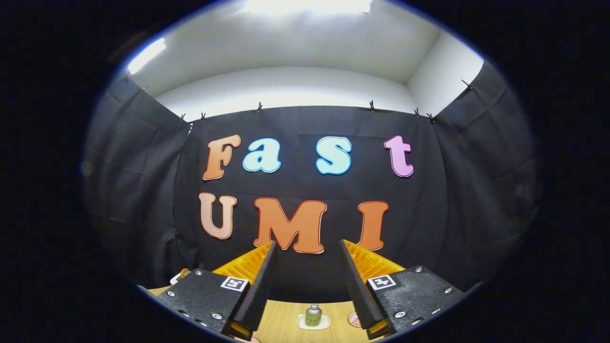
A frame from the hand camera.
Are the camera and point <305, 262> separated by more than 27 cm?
Yes.
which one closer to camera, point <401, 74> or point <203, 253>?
point <203, 253>
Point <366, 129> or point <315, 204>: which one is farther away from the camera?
point <366, 129>
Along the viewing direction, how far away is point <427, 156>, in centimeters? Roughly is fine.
78
